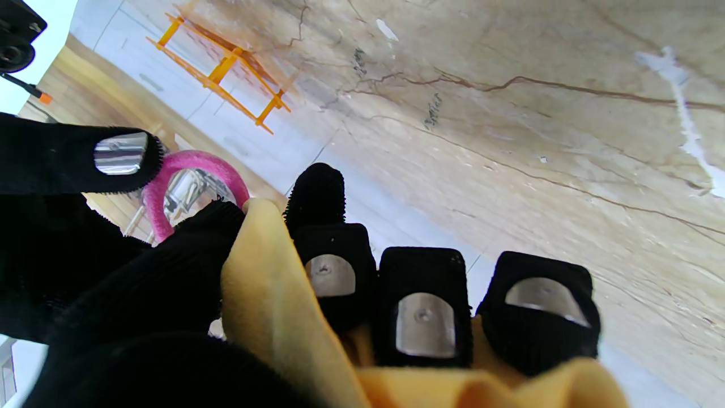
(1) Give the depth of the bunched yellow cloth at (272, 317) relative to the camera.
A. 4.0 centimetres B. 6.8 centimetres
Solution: B
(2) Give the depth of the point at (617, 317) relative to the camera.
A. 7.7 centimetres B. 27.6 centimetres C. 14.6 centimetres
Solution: B
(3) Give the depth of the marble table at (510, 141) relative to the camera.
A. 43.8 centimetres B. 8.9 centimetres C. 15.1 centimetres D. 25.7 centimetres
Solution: C
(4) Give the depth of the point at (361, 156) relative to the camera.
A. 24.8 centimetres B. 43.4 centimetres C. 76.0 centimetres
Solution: B
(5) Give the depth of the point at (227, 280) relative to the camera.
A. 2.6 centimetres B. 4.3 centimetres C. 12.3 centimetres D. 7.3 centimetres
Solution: D
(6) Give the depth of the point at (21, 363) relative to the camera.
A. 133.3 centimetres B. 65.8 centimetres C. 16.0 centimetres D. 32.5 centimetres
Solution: B
